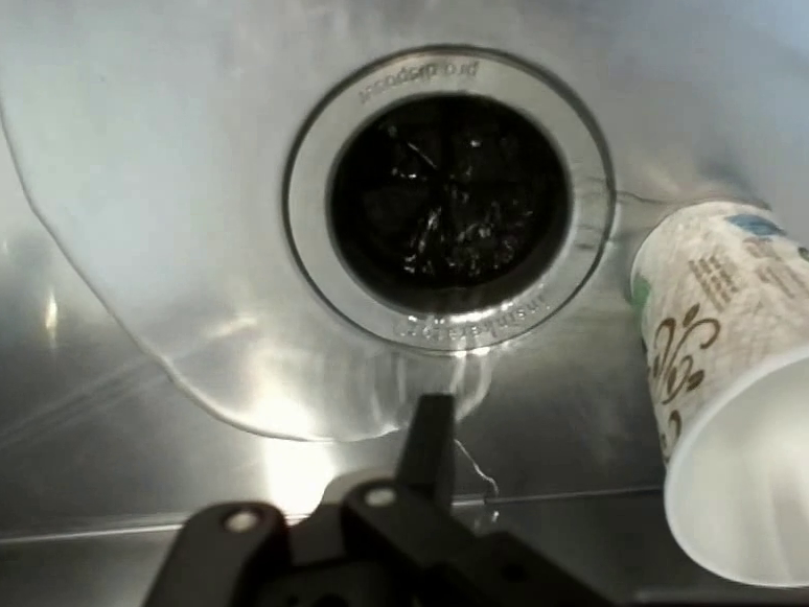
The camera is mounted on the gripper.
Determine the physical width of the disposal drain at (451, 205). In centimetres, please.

Maybe 11.6cm.

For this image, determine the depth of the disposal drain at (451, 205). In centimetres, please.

29.0cm, roughly.

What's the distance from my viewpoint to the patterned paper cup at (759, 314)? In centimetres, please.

About 20.3cm from the camera.

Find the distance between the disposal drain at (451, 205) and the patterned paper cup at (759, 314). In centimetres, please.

13.2cm

